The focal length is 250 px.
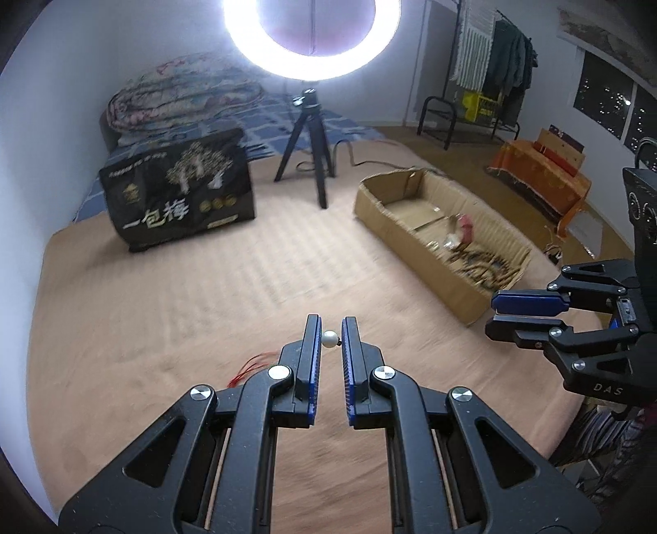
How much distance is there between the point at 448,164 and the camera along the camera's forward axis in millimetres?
1475

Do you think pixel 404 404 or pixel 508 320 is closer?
pixel 404 404

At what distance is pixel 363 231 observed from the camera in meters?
0.389

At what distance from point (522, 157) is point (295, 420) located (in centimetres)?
185.7

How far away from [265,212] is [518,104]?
2.664 metres

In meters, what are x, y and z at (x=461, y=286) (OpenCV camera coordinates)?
(0.150, 0.031, 0.260)

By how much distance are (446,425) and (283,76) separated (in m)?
0.420

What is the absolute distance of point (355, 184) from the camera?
1.641 feet

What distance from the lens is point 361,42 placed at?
28.5 centimetres

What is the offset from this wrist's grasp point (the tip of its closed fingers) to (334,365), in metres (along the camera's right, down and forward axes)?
(0.005, 0.072, 0.110)

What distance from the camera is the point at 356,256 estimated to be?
351mm

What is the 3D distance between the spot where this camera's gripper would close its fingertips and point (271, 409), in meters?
0.068

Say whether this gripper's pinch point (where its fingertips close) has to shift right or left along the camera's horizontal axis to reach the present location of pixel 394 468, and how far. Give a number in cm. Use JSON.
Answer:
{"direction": "right", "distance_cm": 1.7}

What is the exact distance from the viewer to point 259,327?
26.4cm

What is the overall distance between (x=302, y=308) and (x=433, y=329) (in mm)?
156

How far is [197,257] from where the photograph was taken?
329mm

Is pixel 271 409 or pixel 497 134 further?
pixel 497 134

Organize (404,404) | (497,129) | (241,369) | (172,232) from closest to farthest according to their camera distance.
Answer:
(404,404), (241,369), (172,232), (497,129)

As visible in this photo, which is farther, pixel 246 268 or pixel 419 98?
pixel 419 98

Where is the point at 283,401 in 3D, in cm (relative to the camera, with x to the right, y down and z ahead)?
(-1.5, 4.5, 7.1)

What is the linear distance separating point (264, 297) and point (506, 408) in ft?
1.060

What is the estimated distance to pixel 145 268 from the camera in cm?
30.3

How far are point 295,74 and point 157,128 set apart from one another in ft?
2.766

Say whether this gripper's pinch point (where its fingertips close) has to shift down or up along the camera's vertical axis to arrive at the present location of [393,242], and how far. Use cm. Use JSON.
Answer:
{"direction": "up", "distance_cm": 5.9}

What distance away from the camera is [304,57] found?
288 millimetres

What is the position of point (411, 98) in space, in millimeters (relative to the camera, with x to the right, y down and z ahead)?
(722, -1418, 1827)

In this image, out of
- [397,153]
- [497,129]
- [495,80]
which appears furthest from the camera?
[497,129]
